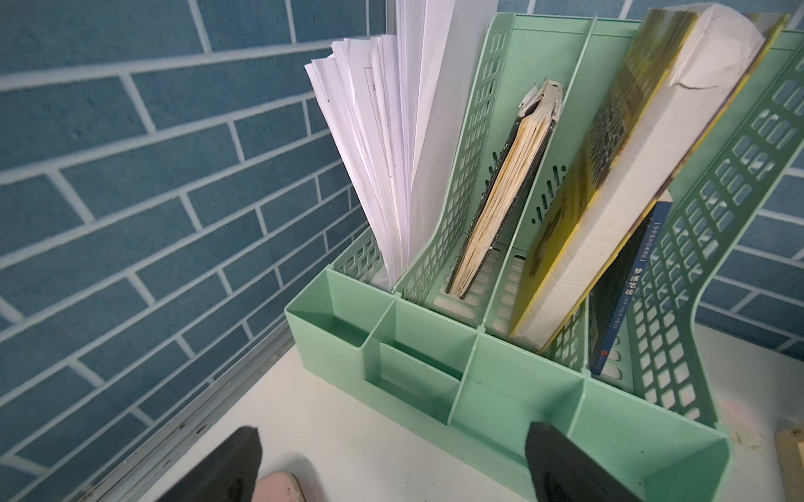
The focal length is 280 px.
Sideways, where's the mint green file organizer at (501, 392) compared to the fingertips?
[A] left by 10.0 cm
[B] right by 10.0 cm

B

How far should the end effector advance along its axis to be level with the mint green file organizer at (501, 392)?
[A] 5.6 cm
[B] 12.1 cm
[C] 2.6 cm
[D] 25.9 cm

B

